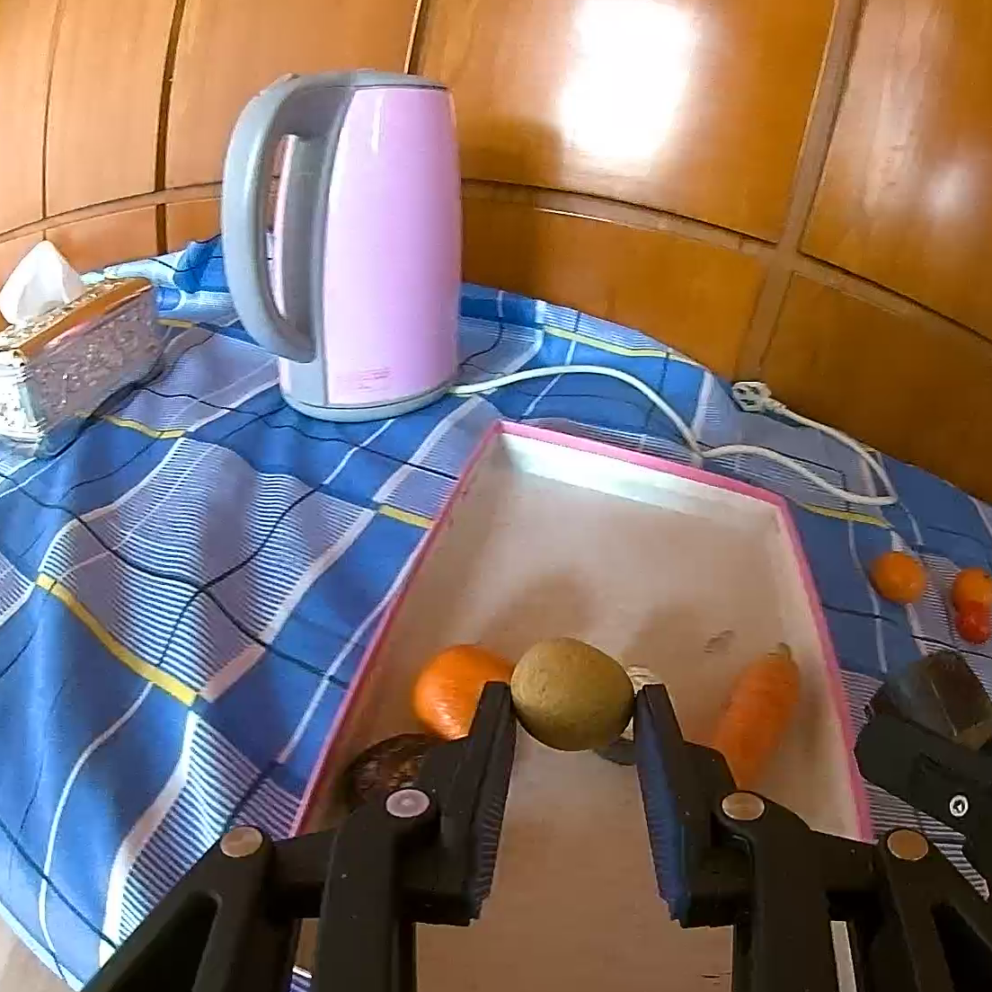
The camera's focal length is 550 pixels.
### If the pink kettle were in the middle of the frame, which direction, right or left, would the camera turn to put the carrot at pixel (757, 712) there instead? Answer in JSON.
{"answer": "right"}

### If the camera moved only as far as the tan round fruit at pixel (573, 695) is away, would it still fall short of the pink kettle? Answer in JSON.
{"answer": "yes"}

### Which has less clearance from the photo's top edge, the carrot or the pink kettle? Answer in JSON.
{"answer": "the pink kettle"}

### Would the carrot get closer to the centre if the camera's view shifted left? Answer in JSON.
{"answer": "no"}

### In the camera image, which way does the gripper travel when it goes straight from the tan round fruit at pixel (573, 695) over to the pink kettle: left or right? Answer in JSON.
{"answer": "left"}

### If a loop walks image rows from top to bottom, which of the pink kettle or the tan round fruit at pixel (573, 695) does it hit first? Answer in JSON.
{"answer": "the pink kettle"}

